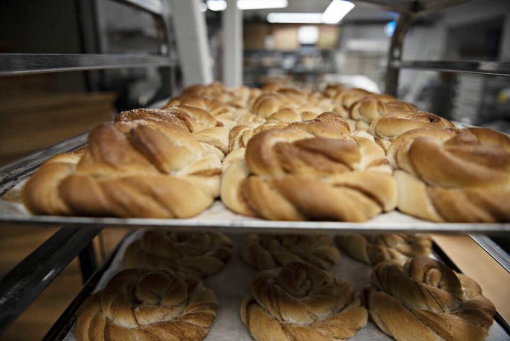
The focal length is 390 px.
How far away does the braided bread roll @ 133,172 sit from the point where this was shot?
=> 25.7 centimeters
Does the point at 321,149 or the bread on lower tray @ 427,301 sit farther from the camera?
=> the bread on lower tray @ 427,301
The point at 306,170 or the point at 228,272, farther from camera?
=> the point at 228,272
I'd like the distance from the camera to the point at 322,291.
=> 34.7 centimeters
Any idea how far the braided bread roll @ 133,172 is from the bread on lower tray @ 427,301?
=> 25.9 centimeters
